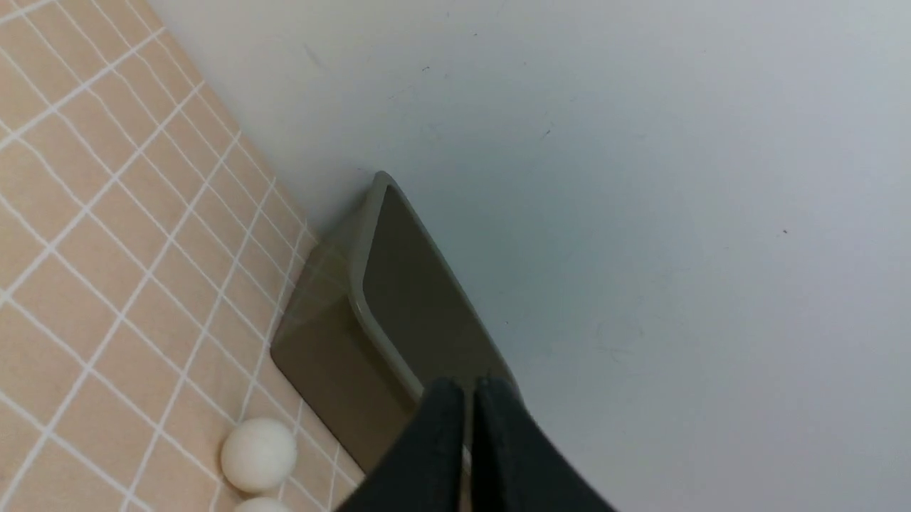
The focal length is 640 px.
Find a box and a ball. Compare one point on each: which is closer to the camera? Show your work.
Box: at (334, 334), depth ≈ 42.2 cm
Ball: at (257, 454), depth ≈ 34.4 cm
Compare the depths: 34.4 < 42.2
Closer to the camera: ball
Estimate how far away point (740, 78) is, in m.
0.551
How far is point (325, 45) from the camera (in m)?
0.532
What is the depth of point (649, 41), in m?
0.534
